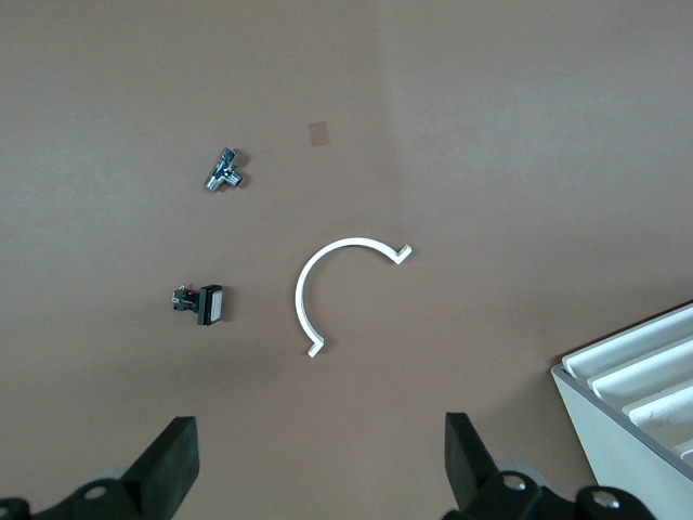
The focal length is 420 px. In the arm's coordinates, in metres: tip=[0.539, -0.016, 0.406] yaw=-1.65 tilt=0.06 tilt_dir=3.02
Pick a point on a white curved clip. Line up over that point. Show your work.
White curved clip: pixel (397, 257)
Going straight down, the gripper lands at: (343, 267)
Offset right in the picture: about 0.072 m
Offset up in the picture: about 0.015 m
Picture right, in the arm's axes = (cos(yaw), sin(yaw)) = (cos(-1.65), sin(-1.65)) = (-0.079, -0.997)
Picture up, in the arm's axes = (-sin(yaw), cos(yaw)) = (0.997, -0.079)
Move = offset right * picture right + offset up * picture up = 0.072 * (-0.079, -0.997) + 0.015 * (0.997, -0.079) = (0.009, -0.073) m
Goal = tip + move = (0.539, -0.016) + (0.009, -0.073) = (0.548, -0.089) m
Distance to move = sqrt(0.009^2 + (-0.073)^2) = 0.074 m
Lined up already (within 0.02 m)? 0.074 >= 0.02, so no
